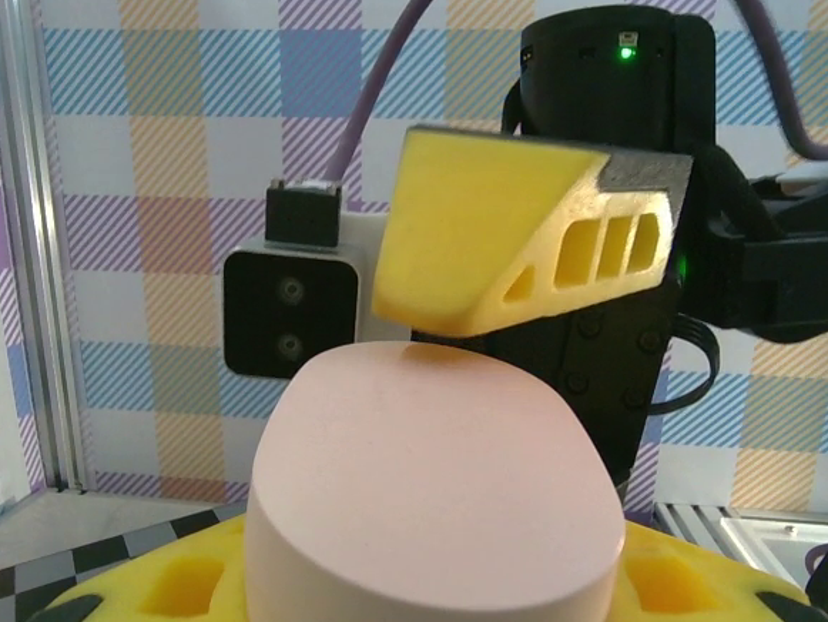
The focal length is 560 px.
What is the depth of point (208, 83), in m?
0.606
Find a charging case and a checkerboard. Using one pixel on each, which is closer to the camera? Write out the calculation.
Charging case: at (433, 522), depth ≈ 5.3 cm
Checkerboard: at (9, 594), depth ≈ 42.6 cm
Comparison: 5.3 < 42.6
Answer: charging case
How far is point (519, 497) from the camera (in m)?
0.058
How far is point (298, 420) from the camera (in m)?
0.068
